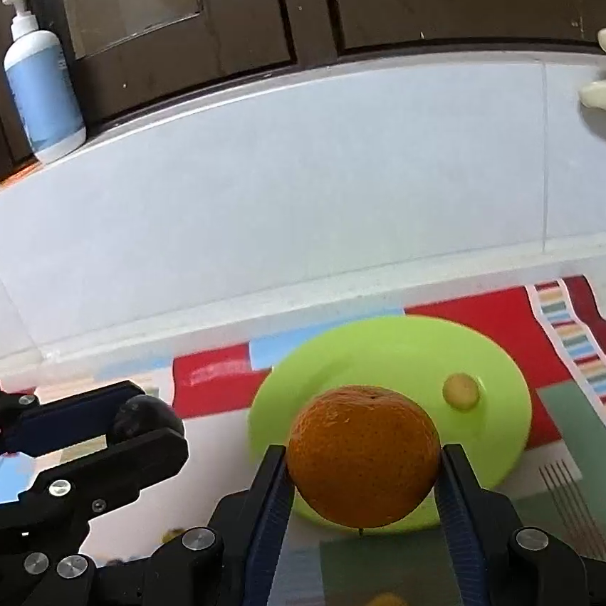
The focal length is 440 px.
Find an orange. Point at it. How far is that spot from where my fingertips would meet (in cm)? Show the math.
Where the fingertips would meet: at (367, 458), depth ~ 12.9 cm
Orange: at (363, 454), depth ~ 9.7 cm
Ahead = object depth - fingertip depth = 9.7 - 12.9 = -3.2 cm
Right of the fingertips ~ -0.1 cm
Down from the fingertips ~ -1.0 cm
Distance = sqrt(ahead**2 + right**2 + down**2) = sqrt((-3.2)**2 + (-0.1)**2 + (-1.0)**2) = 3.4 cm
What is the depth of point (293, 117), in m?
0.326
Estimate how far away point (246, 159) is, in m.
0.341
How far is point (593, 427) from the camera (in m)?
0.303
